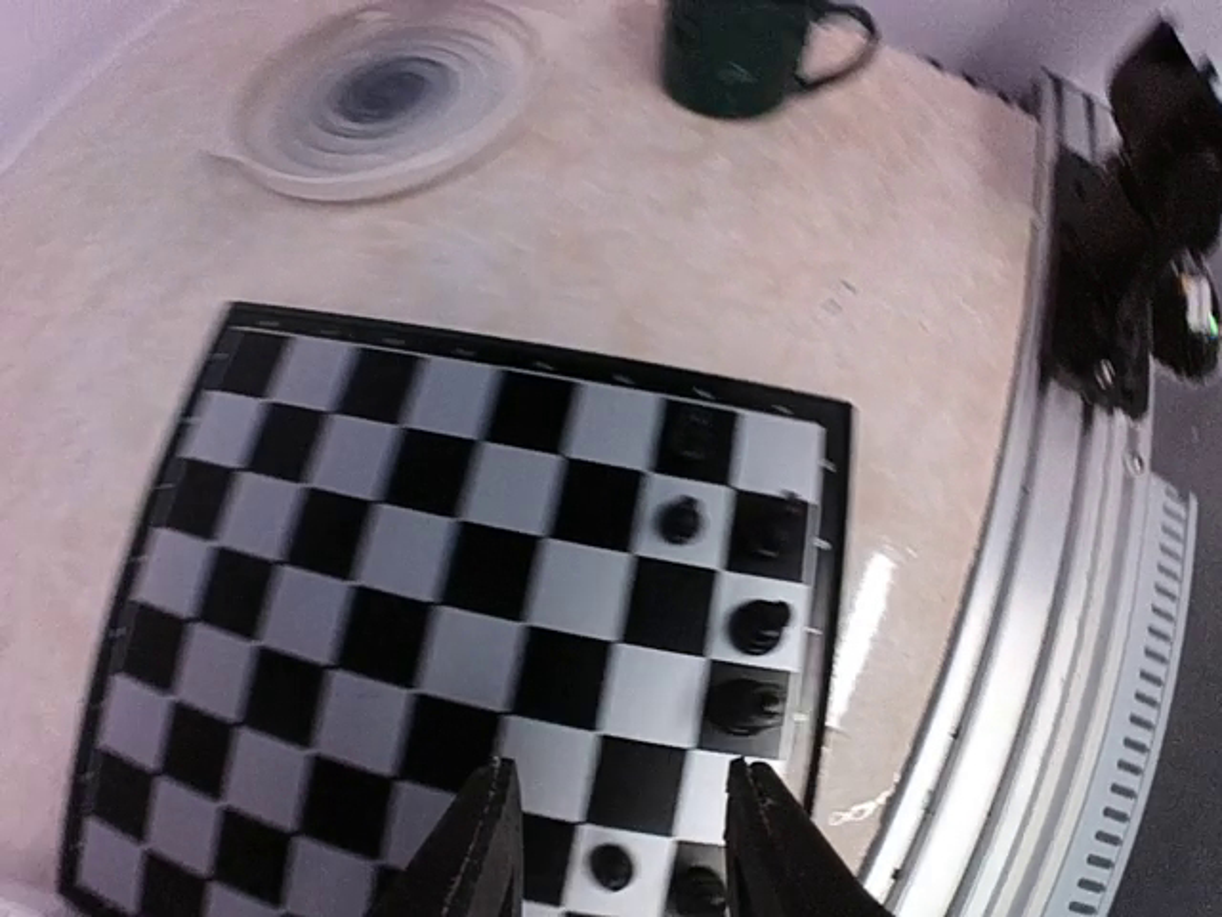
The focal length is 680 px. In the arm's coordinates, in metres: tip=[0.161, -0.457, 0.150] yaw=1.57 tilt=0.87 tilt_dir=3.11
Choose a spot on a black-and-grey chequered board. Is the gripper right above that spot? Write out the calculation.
Black-and-grey chequered board: at (401, 574)
Spot straight below the gripper: (607, 763)
Gap right in the image ≈ -0.072 m
Gap up in the image ≈ 0.065 m
Image right, in the arm's axes = (cos(yaw), sin(yaw)) = (cos(1.57), sin(1.57)) = (0.001, 1.000)
Image up, in the arm's axes = (-sin(yaw), cos(yaw)) = (-1.000, 0.001)
Move = gap right * image right + gap up * image up = -0.072 * (0.001, 1.000) + 0.065 * (-1.000, 0.001) = (-0.065, -0.072) m
Goal = tip + move = (0.161, -0.457) + (-0.065, -0.072) = (0.096, -0.529) m
Distance to move = sqrt((-0.065)^2 + (-0.072)^2) = 0.097 m
Lined up (within 0.02 m)? 0.097 >= 0.02, so no
